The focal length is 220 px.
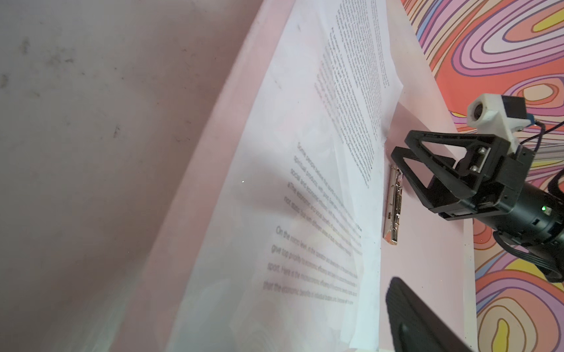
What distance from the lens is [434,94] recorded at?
1.618 feet

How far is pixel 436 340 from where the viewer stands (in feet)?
0.203

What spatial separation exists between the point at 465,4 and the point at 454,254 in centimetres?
49.4

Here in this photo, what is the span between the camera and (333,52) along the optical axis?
0.139m

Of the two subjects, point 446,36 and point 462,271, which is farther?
point 462,271

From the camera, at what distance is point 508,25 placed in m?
0.409

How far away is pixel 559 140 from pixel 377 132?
79.8 cm

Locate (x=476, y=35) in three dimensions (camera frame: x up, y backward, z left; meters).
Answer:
(0.282, -0.441, -0.418)

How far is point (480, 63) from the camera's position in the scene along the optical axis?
48.6 centimetres

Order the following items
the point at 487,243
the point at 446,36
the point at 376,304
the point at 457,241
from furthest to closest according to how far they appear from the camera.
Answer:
the point at 487,243 > the point at 457,241 > the point at 446,36 > the point at 376,304

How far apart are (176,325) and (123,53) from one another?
114 mm

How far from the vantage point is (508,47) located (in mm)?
441

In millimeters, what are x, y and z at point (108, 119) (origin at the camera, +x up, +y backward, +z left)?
(24, -106, 78)

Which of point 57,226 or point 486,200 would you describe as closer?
point 57,226

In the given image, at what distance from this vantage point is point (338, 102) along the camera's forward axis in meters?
0.159

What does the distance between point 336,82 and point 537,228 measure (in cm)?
25.2

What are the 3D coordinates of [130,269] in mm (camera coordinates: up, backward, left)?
(-40, -108, 69)

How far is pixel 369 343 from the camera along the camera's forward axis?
0.230m

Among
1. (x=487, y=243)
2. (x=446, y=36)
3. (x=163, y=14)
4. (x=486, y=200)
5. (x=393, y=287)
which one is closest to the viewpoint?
(x=393, y=287)

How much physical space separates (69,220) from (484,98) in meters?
0.374

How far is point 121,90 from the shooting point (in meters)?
0.109

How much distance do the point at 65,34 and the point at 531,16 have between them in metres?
0.679

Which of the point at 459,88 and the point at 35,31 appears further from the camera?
the point at 459,88
